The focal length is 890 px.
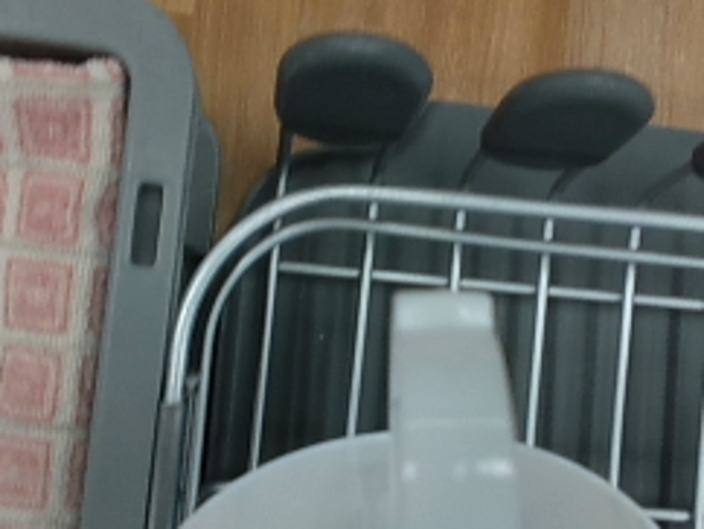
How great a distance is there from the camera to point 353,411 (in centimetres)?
29.3

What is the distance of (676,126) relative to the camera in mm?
360

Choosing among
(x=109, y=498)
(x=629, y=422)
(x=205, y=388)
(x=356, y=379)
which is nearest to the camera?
(x=109, y=498)

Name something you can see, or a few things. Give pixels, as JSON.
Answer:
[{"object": "mug", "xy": [446, 472]}]

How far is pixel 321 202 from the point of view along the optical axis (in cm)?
22.8

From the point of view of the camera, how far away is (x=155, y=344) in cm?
22.3

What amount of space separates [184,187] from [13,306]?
0.178 ft

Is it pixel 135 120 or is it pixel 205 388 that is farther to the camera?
pixel 205 388

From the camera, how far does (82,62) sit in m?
0.228

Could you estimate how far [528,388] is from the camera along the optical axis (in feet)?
1.051

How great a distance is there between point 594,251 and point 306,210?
10.2cm

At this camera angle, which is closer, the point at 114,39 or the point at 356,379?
the point at 114,39

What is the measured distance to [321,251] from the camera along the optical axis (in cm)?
31.9

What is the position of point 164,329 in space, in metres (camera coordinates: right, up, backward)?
(-0.047, -0.016, -0.223)

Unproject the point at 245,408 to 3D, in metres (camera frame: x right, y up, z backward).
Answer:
(-0.037, -0.050, -0.310)

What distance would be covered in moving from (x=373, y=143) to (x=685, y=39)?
0.174 metres

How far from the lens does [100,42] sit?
22.4 cm

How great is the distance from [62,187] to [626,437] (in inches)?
8.49
